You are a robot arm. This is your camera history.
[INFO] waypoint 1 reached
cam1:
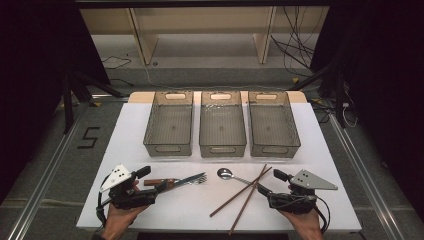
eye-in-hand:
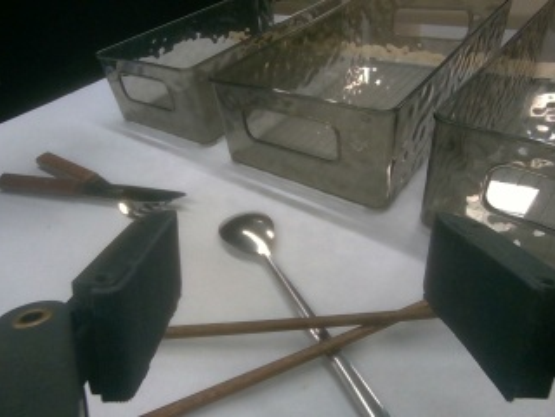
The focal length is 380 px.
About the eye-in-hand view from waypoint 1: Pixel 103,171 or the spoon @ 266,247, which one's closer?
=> The spoon @ 266,247.
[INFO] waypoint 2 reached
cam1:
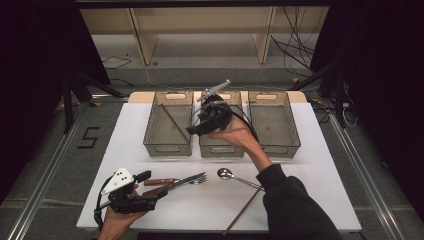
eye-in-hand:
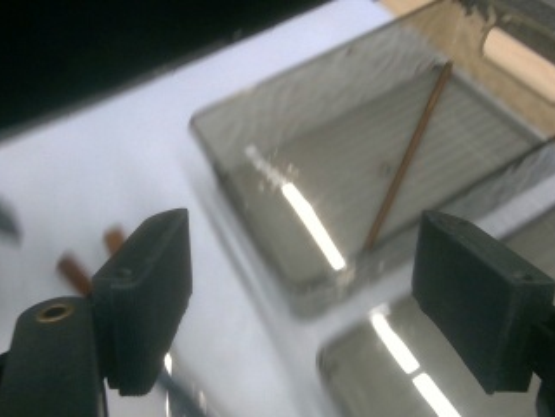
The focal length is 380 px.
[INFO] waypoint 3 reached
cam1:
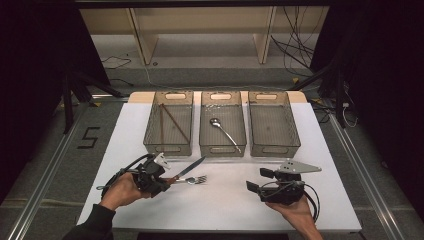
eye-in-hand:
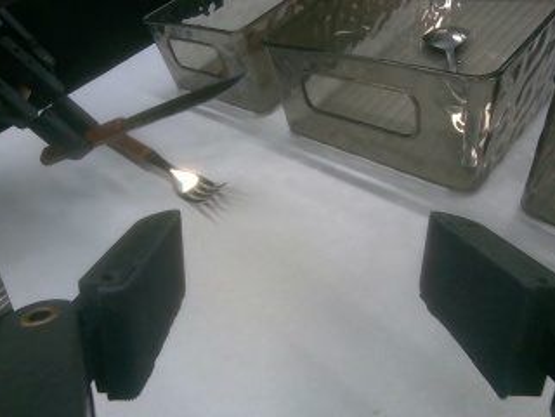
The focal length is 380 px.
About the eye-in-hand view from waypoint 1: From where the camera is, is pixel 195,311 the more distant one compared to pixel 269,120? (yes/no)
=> No.
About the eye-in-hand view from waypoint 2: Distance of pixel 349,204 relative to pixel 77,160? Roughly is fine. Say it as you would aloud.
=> Two hundred sixty-eight millimetres.
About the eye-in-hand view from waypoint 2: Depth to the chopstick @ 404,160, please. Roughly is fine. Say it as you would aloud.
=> Three hundred twenty-four millimetres.
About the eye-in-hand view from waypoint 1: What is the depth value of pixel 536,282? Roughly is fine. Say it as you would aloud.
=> Sixty-two millimetres.
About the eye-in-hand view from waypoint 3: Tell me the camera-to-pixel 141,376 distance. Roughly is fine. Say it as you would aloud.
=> Seventy-two millimetres.
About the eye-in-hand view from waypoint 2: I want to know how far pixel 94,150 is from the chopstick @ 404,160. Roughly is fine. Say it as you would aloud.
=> Two hundred ninety-seven millimetres.
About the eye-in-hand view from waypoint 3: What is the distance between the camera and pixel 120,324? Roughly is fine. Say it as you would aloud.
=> Sixty-six millimetres.
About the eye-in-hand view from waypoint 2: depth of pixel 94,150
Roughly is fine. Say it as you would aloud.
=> Three hundred seventy-three millimetres.
